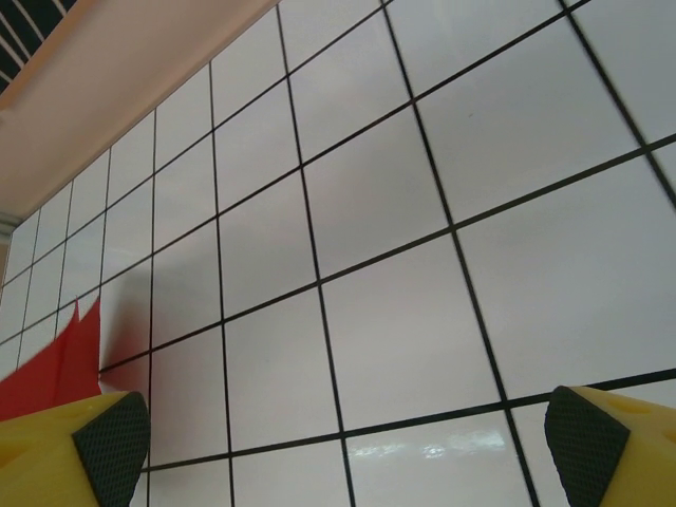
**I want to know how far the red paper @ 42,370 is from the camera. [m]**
0.305 m.

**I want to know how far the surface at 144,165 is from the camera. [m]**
0.485 m.

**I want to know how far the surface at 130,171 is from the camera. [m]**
0.500 m.

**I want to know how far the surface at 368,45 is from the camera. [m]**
0.324 m.

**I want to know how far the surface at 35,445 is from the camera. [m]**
0.067 m.

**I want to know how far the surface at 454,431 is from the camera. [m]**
0.217 m.

